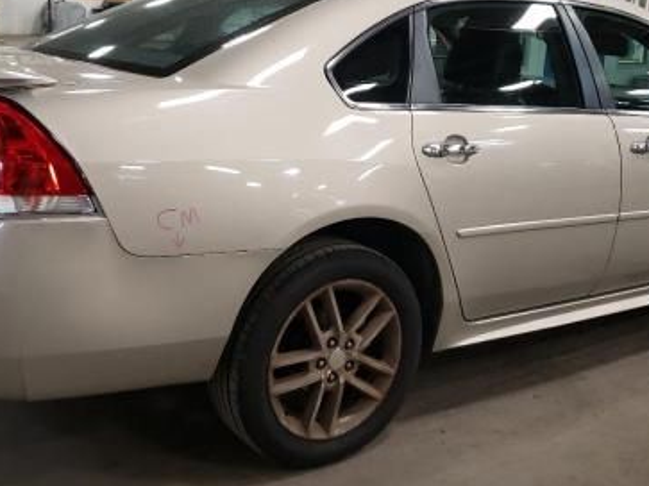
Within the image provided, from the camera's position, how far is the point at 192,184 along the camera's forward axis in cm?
229

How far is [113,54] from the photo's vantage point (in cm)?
290

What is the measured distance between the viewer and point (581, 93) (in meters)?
3.18

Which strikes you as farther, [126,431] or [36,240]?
[126,431]

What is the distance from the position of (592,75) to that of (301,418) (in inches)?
65.1

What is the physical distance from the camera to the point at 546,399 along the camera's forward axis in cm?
328

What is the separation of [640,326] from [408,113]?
1997 mm

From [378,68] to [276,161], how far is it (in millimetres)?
547

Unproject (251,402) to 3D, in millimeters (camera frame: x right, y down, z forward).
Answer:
(-206, 450, 2538)

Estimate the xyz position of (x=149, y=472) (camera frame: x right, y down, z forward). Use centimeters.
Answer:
(-52, 68, 271)

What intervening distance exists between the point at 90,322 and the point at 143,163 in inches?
16.4

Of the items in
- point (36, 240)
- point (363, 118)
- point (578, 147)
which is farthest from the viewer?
point (578, 147)

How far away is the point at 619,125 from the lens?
323 cm

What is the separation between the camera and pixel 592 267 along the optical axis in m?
3.29

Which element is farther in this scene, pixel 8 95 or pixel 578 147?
pixel 578 147

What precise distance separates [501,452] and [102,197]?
154 cm

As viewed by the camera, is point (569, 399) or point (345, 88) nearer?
point (345, 88)

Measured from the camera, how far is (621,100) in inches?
131

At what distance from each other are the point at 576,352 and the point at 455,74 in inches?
57.2

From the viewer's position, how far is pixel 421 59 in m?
2.81

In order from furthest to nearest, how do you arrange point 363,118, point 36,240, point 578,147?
1. point 578,147
2. point 363,118
3. point 36,240

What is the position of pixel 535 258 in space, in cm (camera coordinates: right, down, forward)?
(74, 5, 308)

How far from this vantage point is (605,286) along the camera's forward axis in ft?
11.2
